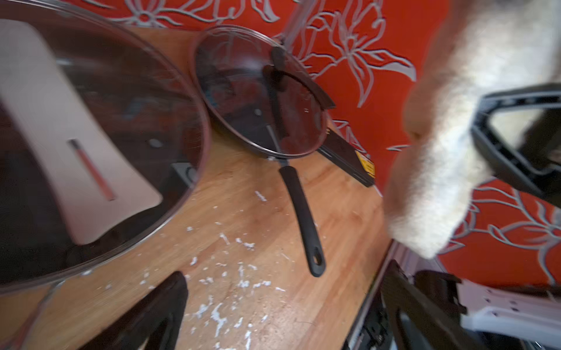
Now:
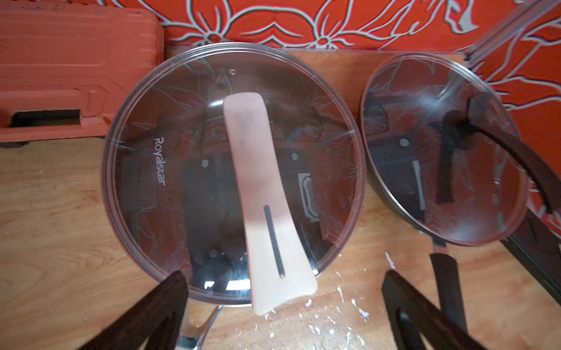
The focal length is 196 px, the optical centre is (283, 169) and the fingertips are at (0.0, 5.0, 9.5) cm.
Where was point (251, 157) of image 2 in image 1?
[27, 88]
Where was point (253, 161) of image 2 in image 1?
[34, 93]
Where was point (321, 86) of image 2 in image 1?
[141, 46]
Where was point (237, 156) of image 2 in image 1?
[7, 91]
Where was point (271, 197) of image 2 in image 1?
[79, 131]
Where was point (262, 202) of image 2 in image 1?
[65, 136]
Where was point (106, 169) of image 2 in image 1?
out of view
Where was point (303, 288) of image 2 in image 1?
[142, 203]
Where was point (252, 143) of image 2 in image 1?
[24, 73]
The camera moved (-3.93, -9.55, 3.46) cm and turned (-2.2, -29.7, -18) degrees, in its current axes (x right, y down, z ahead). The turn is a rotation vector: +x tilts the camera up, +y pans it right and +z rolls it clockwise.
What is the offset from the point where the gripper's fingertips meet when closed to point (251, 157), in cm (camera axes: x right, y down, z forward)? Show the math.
Match in image 1: (27, 88)
Lens distortion: small
Corrected for the turn = (27, 88) rotated by (2.2, 29.7, 18) degrees = (220, 68)
Parallax in y = 68 − 157 = -89 px
Pixels from centre = 68 − 169 = -101 px
Depth = (focal length × move down − pixels from centre × move ahead) / parallax = (196 × (-9.55) − (-101) × 3.46) / (-89) = (-1871.8 − (-349.46)) / (-89) = -1522.34 / (-89) = 17.1 cm
Right of the camera = (x − centre x) × depth / focal length = (251 − 283) × 17.1 / 196 = -2.8 cm
Down from the camera = (y − centre y) × depth / focal length = (157 − 169) × 17.1 / 196 = -1.0 cm
Offset = (right, down, depth) − fingertips = (-2.8, -1.0, 17.1) − (0.0, 5.0, 9.5) = (-2.8, -6.0, 7.6) cm
Would the fingertips close on that exact spot? no
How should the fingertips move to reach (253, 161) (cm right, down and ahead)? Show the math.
Match in image 1: (34, 93)
Lens distortion: small
Corrected for the turn = (34, 93) rotated by (2.2, 29.7, 18) degrees = (223, 72)
Parallax in y = 72 − 161 = -89 px
Pixels from centre = 72 − 169 = -97 px
Depth = (focal length × move down − pixels from centre × move ahead) / parallax = (196 × (-9.55) − (-97) × 3.46) / (-89) = (-1871.8 − (-335.62)) / (-89) = -1536.18 / (-89) = 17.3 cm
Right of the camera = (x − centre x) × depth / focal length = (253 − 283) × 17.3 / 196 = -2.6 cm
Down from the camera = (y − centre y) × depth / focal length = (161 − 169) × 17.3 / 196 = -0.7 cm
Offset = (right, down, depth) − fingertips = (-2.6, -0.7, 17.3) − (0.0, 5.0, 9.5) = (-2.6, -5.7, 7.8) cm
Would the fingertips close on that exact spot? no
